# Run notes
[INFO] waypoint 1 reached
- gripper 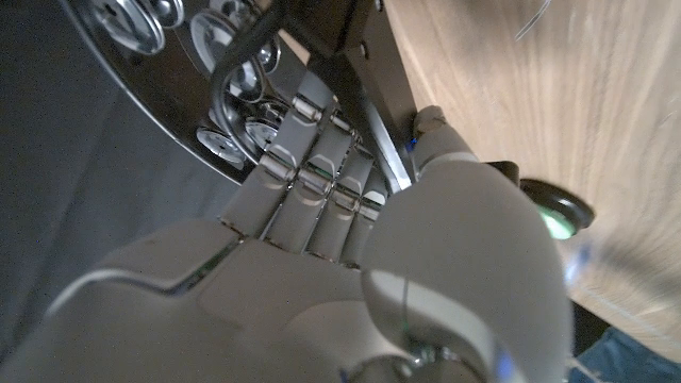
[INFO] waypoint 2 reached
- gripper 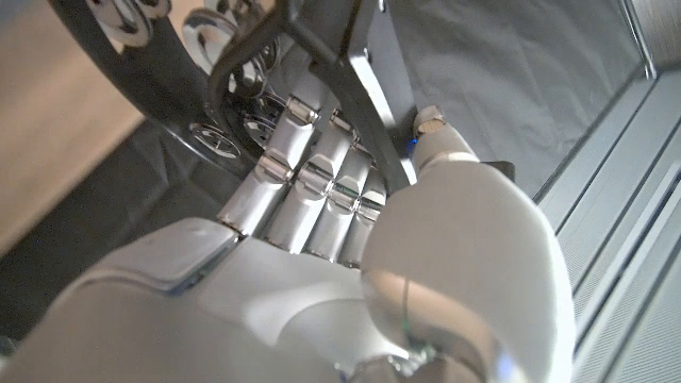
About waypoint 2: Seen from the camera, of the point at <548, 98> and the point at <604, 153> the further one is the point at <604, 153>.
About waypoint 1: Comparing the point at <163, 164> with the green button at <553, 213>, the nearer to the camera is the green button at <553, 213>.
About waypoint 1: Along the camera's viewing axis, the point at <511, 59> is 18.3 centimetres out.
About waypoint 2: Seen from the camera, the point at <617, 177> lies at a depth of 121.5 centimetres.
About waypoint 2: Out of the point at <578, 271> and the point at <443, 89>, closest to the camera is the point at <443, 89>.
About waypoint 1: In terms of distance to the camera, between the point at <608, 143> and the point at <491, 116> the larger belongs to the point at <491, 116>.
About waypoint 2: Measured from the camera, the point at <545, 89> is 67.6 centimetres away.
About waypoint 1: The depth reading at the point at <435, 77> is 26.1 centimetres.
